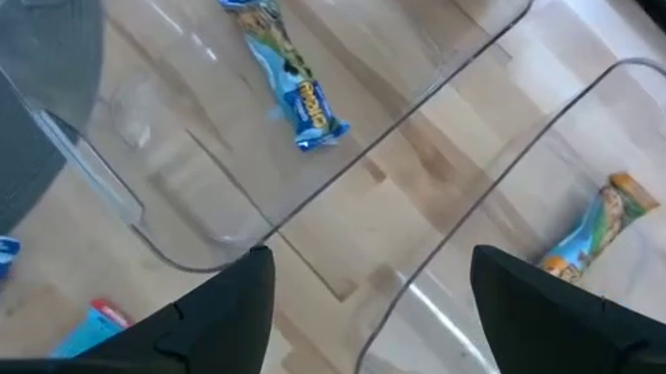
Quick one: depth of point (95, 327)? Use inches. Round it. It's about 11 in away.
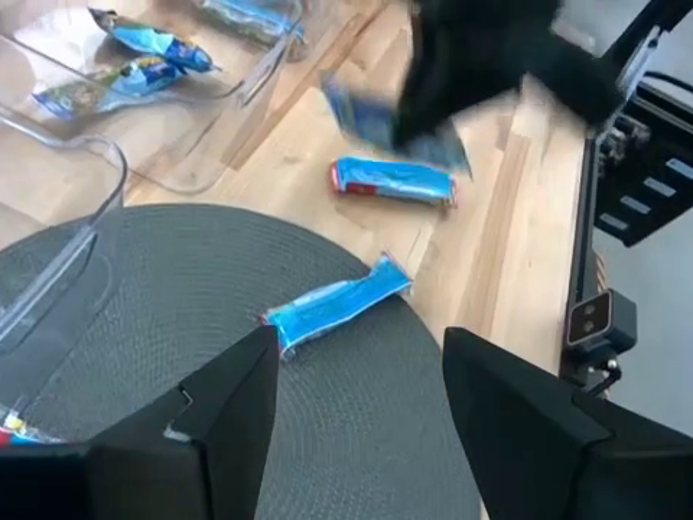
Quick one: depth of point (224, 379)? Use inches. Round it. It's about 3 in away.
